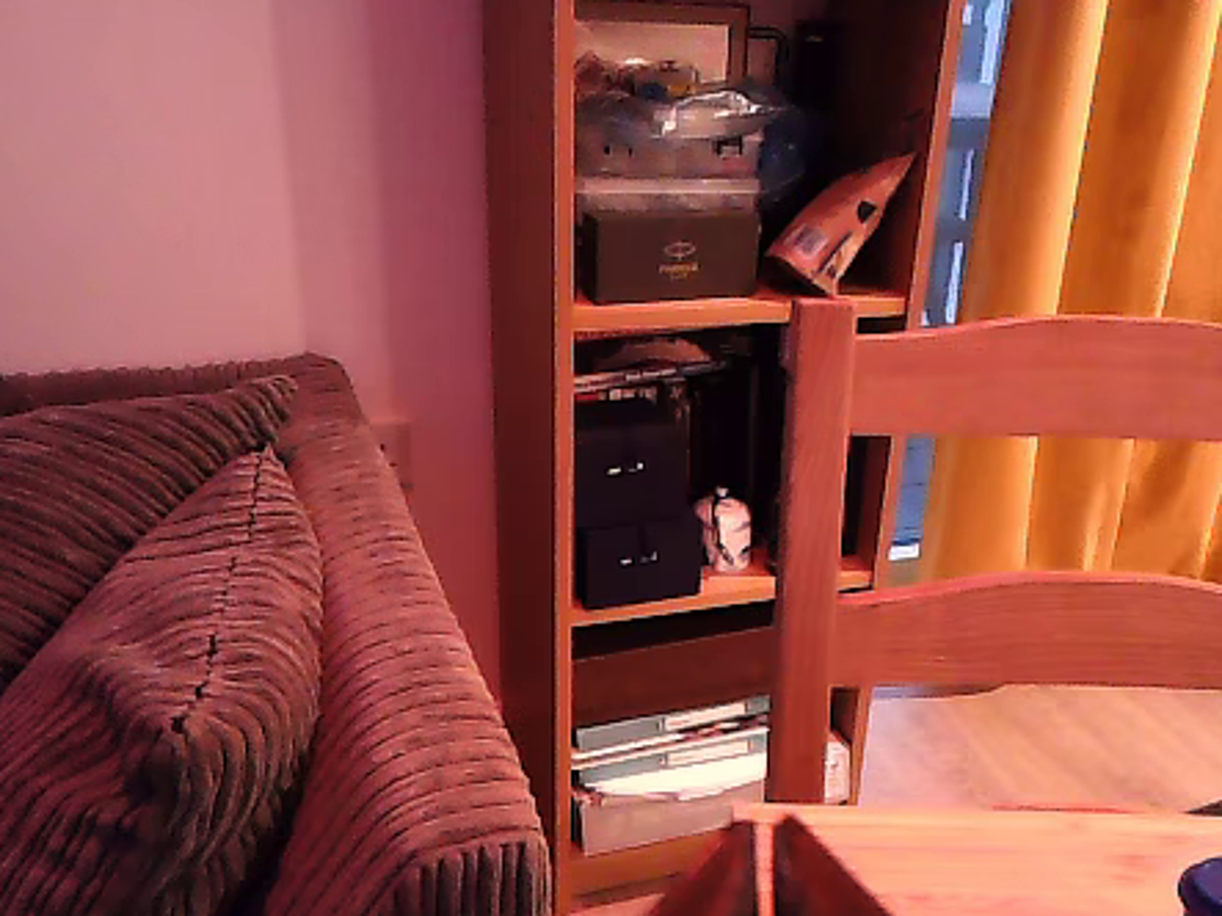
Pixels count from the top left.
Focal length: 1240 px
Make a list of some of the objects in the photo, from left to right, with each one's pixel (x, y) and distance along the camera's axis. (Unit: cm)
- black box: [616, 566], 130.8 cm
- black box: [630, 255], 118.4 cm
- black box: [630, 467], 127.4 cm
- white figurine: [724, 520], 137.2 cm

